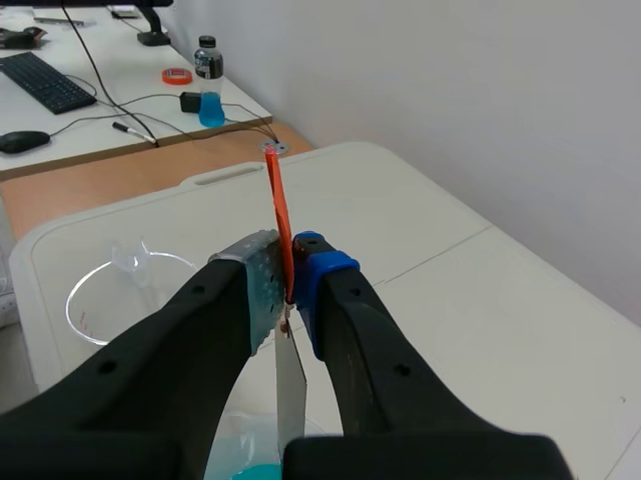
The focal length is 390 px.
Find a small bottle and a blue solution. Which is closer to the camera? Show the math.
Small bottle: pixel (207, 57), depth ≈ 92.9 cm
Blue solution: pixel (212, 115), depth ≈ 104.6 cm
Compare the depths: 92.9 < 104.6
Closer to the camera: small bottle
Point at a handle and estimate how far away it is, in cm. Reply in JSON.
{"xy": [236, 170], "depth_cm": 57.9}
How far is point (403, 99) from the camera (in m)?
0.764
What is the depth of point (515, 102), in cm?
59.5
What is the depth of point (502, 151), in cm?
63.8
